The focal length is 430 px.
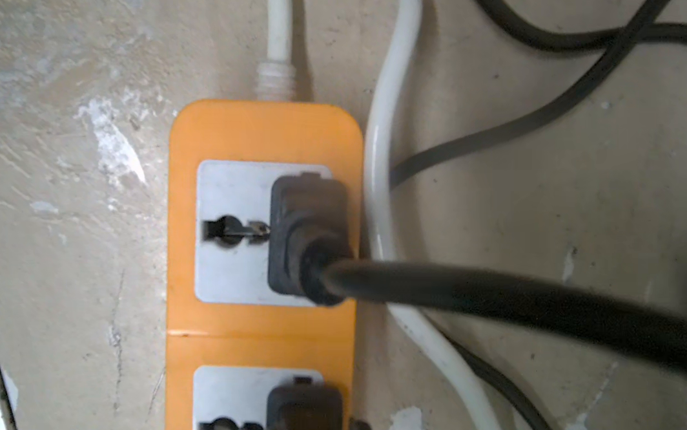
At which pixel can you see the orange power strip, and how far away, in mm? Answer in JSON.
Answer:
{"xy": [265, 126], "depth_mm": 105}

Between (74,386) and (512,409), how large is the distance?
0.477ft

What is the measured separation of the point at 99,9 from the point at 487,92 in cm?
12.3

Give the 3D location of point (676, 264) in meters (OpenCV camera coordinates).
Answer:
(0.106, 0.015, 0.150)

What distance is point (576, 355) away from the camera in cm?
15.0

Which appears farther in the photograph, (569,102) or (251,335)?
(569,102)

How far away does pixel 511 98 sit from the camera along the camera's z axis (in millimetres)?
140

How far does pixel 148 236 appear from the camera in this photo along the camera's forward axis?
13.5 cm

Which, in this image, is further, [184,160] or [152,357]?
[152,357]

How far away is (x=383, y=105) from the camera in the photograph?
4.22 inches

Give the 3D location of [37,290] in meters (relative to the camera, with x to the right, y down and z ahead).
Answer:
(-0.100, 0.023, 0.134)

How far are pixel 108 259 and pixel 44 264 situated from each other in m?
0.02

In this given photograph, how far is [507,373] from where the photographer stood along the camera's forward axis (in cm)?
14.9

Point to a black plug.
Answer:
(303,407)

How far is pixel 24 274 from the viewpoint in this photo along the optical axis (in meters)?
0.13

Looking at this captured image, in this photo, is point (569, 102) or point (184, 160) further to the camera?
point (569, 102)

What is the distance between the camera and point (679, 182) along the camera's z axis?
5.81 inches

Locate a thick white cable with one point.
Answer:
(385, 101)

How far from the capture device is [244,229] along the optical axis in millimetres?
107

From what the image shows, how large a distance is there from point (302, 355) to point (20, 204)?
0.10 m
